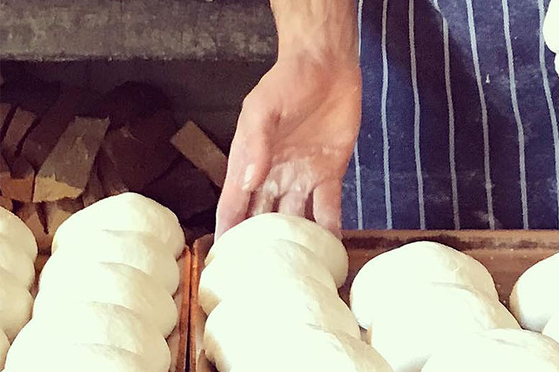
Estimate the camera's range to the chopped wood piece at (70, 161).
Options: 1.0m | 2.2m | 1.5m
2.2m

